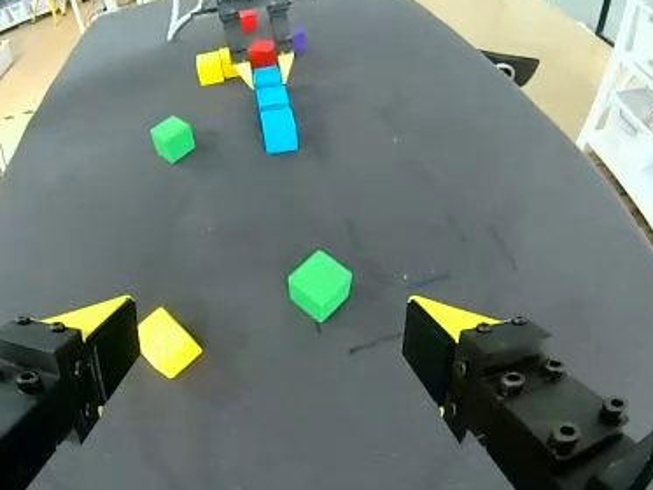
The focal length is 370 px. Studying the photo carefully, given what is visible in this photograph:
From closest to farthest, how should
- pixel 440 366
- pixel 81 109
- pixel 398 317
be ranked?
pixel 440 366 → pixel 398 317 → pixel 81 109

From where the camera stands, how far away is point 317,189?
31.6 cm

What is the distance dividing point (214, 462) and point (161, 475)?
0.035 meters

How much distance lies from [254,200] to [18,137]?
6.943ft

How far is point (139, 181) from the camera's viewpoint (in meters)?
0.319

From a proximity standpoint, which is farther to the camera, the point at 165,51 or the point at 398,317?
the point at 165,51

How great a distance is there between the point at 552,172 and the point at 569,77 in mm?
2303

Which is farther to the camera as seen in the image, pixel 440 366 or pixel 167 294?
pixel 167 294

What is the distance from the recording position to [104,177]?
32.1 cm

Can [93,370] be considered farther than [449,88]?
No

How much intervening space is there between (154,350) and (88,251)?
0.136 meters

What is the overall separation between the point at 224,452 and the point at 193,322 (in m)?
0.094

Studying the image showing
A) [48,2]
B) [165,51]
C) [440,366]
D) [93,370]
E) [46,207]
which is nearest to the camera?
[93,370]

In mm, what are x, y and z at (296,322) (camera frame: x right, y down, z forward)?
(-19, 53, 249)

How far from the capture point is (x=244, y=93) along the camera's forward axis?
0.400 meters

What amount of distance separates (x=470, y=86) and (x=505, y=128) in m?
0.087

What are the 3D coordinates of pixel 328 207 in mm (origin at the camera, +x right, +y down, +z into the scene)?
(1, -31, 306)

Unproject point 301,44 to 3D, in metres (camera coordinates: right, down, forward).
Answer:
(-0.029, -0.273, 0.453)

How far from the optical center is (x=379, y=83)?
16.38 inches

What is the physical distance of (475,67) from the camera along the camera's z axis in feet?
1.472

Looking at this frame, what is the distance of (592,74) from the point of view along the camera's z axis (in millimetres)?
1953

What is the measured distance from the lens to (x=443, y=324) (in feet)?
0.308

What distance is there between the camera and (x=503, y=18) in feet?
7.780
